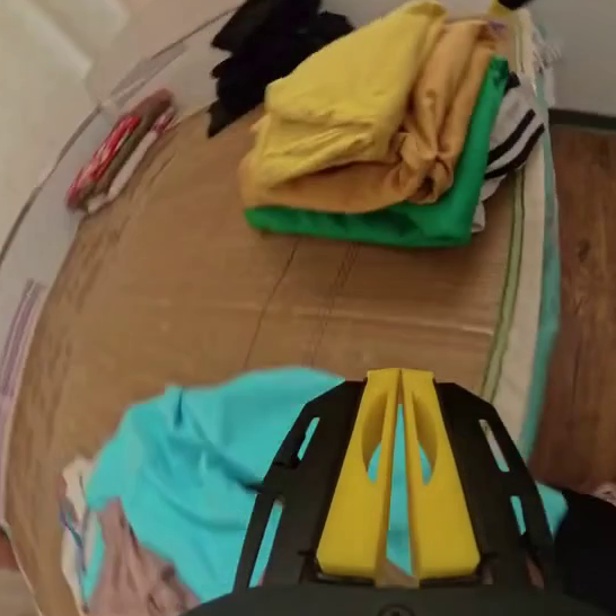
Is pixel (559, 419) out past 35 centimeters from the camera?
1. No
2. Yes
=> 2
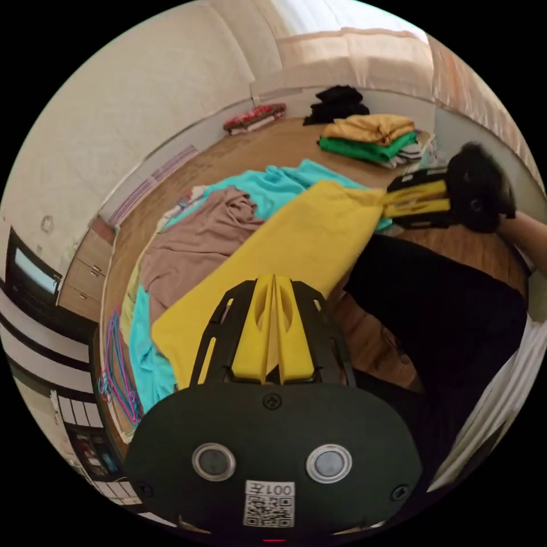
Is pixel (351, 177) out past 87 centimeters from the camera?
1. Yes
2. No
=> 2
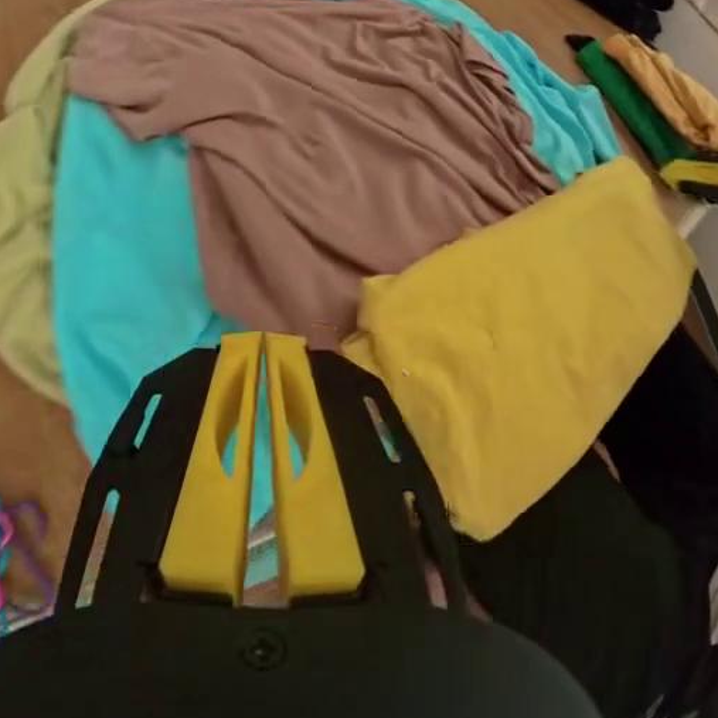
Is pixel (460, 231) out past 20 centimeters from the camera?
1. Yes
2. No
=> 1
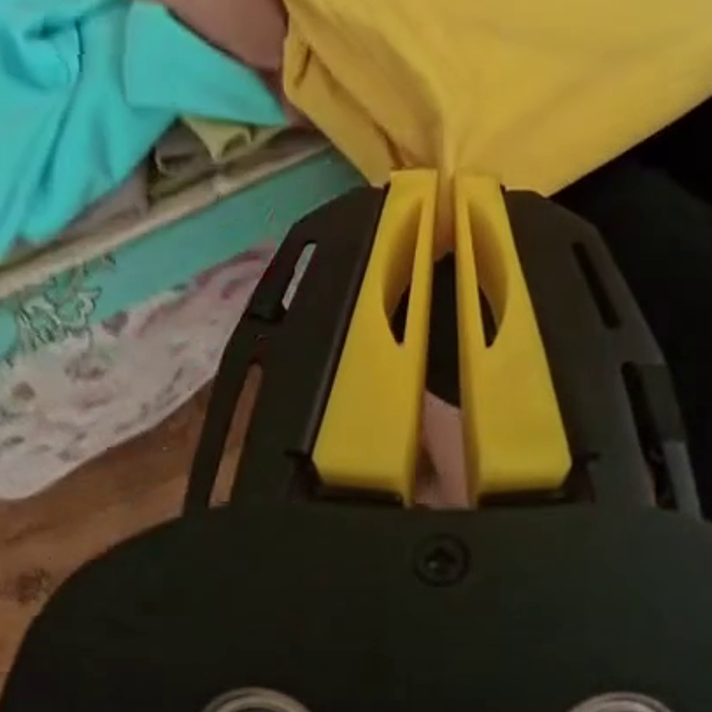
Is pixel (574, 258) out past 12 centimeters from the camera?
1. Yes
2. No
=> 2
